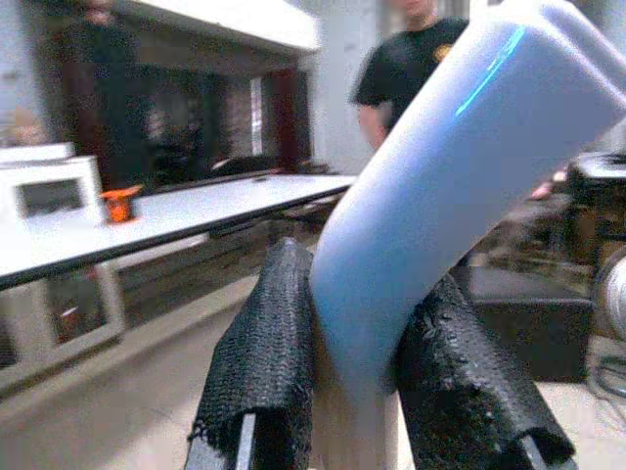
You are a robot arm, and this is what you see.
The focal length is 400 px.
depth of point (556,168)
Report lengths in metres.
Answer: 0.063 metres
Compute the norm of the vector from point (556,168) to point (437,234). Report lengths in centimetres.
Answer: 2.1 centimetres
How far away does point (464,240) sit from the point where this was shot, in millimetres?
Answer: 66 millimetres
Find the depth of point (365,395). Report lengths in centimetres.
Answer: 7.9 centimetres
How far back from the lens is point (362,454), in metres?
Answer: 0.089 metres
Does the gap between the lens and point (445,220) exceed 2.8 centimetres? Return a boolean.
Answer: true
